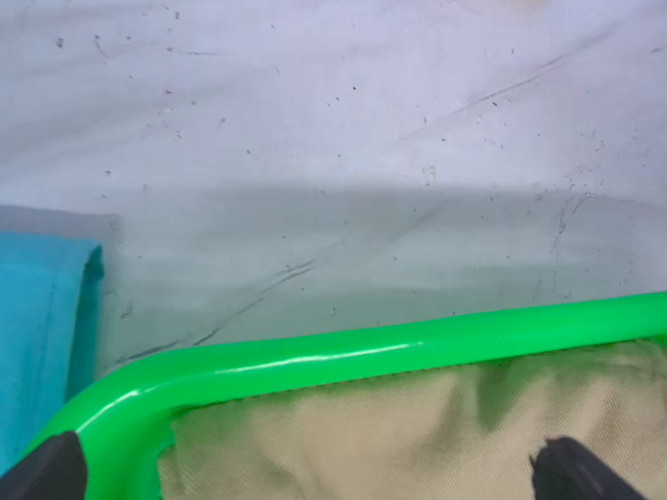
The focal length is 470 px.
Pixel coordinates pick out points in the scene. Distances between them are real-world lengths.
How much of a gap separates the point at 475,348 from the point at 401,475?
0.205 ft

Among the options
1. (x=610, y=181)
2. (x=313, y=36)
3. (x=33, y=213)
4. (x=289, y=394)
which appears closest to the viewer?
(x=289, y=394)

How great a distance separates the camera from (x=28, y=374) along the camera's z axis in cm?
20.8

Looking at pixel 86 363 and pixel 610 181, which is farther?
pixel 610 181

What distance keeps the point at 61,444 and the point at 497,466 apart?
0.640 feet

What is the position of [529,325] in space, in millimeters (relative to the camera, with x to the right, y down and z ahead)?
(88, 31, 219)

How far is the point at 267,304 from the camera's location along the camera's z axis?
269 millimetres

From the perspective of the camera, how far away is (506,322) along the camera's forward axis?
216 millimetres

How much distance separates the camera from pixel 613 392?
23.9cm

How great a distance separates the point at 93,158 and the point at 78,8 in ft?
0.287

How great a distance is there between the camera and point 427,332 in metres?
0.205

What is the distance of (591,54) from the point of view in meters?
0.361

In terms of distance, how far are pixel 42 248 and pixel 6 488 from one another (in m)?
0.164

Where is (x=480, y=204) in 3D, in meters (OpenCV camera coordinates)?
(0.098, -0.030, 0.314)

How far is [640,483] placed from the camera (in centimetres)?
23.7

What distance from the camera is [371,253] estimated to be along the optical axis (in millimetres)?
289

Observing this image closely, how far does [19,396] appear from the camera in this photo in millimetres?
206

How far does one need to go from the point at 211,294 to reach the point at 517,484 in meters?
0.173

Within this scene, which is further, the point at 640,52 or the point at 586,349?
the point at 640,52

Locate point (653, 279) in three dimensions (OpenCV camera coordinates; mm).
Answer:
(228, 18, 346)

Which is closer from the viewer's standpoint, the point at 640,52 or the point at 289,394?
the point at 289,394

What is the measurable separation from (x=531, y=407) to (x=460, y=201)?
0.127 metres

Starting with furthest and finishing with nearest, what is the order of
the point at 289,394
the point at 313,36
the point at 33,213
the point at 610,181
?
the point at 610,181
the point at 313,36
the point at 33,213
the point at 289,394
